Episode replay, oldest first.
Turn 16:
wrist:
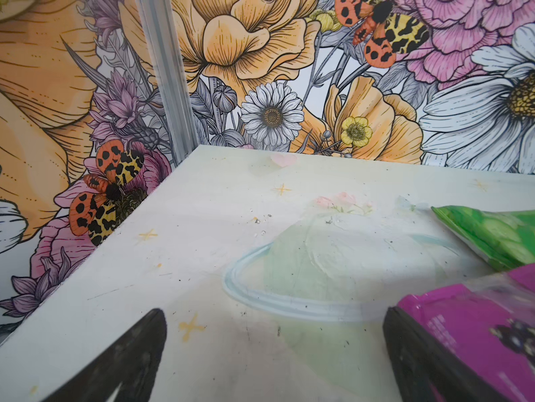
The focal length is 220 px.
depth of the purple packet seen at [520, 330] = 131 millimeters.
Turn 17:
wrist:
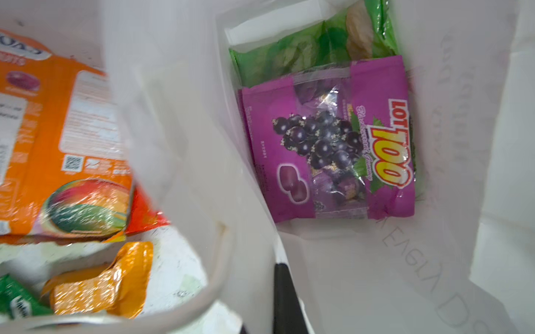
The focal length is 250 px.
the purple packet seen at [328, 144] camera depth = 174 millimeters.
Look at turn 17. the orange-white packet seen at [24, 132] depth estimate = 183 millimeters.
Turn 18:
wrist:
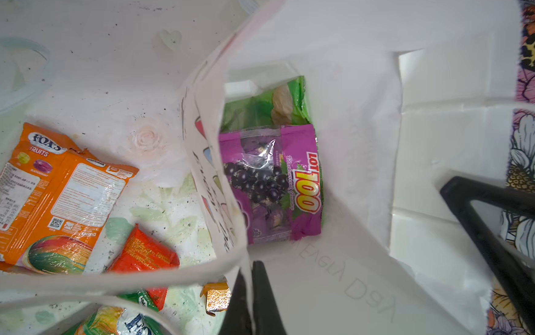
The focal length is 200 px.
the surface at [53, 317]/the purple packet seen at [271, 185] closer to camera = The purple packet seen at [271, 185].
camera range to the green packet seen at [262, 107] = 235 millimeters.
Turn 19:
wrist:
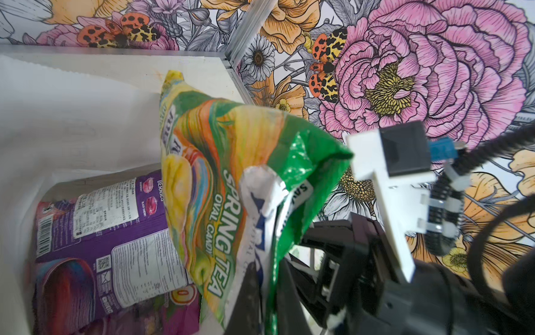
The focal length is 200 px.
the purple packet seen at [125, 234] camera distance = 214 millimeters.
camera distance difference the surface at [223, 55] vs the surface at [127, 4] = 263 millimeters.
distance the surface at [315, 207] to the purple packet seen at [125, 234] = 214 millimeters.
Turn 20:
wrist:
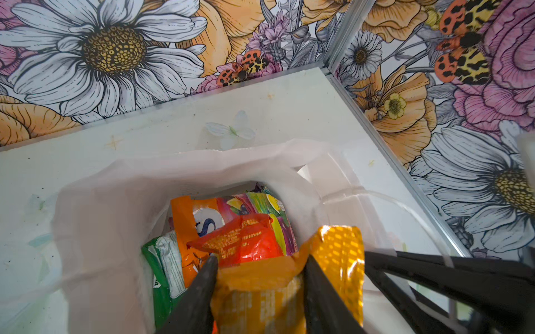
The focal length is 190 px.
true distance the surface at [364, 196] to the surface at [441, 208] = 523 millimeters.
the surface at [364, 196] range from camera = 148 millimeters.
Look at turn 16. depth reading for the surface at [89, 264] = 263 millimeters.
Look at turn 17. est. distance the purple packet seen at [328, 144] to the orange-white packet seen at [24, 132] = 218 millimeters.
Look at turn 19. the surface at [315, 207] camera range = 90 millimeters.
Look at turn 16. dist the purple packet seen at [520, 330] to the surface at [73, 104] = 456 millimeters.
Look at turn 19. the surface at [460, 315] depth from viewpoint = 118 millimeters.
